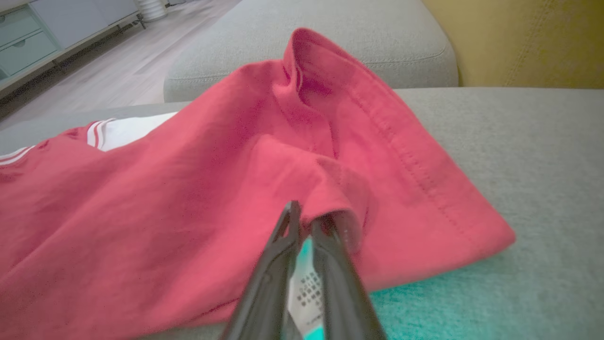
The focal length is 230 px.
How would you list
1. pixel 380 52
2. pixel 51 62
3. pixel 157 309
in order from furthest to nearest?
pixel 51 62 > pixel 380 52 > pixel 157 309

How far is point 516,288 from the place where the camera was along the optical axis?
3.52 inches

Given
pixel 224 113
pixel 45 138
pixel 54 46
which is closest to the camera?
pixel 224 113

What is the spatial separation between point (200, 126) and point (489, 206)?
14.5 centimetres

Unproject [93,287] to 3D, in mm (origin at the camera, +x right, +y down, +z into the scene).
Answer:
(-84, 40, 90)

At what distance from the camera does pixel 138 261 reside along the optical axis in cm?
9.4

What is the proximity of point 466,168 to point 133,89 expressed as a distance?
5.570 feet

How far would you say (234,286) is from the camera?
0.091m

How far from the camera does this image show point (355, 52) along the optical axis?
0.367 m

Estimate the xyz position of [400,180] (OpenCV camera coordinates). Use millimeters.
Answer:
(51, -5, 119)

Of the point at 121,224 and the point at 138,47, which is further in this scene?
the point at 138,47

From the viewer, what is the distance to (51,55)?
1592mm

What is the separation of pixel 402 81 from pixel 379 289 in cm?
36.4

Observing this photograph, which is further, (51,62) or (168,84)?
(51,62)

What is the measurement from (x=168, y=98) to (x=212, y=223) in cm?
44.9

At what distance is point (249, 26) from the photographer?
0.461 m

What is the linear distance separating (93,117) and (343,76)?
327 mm

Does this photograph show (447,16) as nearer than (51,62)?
Yes

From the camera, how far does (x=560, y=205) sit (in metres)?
0.110

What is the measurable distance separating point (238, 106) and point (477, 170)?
0.471ft

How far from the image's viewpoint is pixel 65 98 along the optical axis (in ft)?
4.660

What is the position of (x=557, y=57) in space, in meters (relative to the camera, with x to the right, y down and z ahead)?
(0.308, -0.159, 0.260)

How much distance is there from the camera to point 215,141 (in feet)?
0.403
